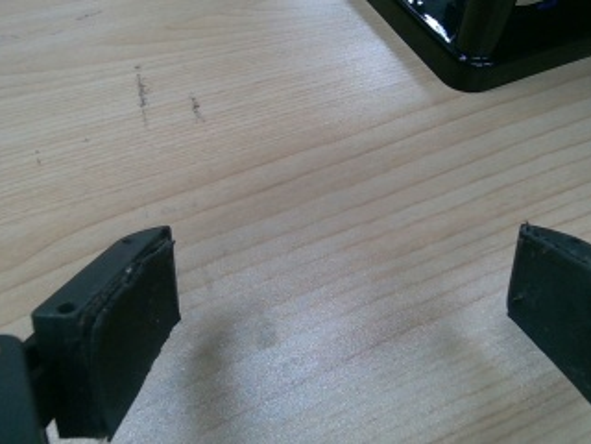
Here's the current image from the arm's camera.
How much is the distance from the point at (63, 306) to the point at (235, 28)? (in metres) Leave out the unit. 0.173
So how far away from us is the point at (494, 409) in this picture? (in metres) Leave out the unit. 0.101
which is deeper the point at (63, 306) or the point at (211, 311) point at (211, 311)
